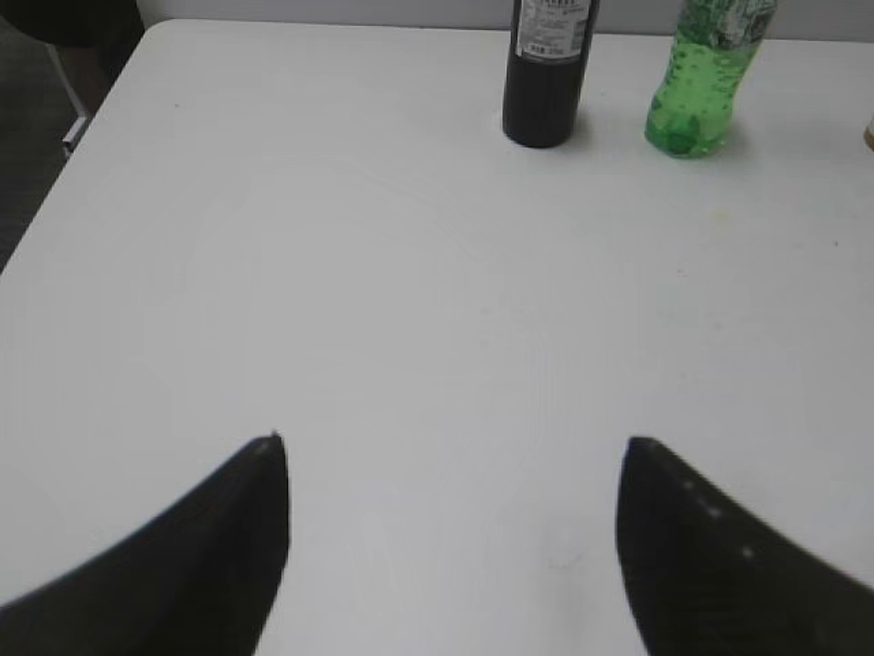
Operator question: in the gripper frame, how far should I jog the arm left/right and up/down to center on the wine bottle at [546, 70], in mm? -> Go 73 mm to the right and 59 mm up.
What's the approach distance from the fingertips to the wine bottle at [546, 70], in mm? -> 413 mm ahead.
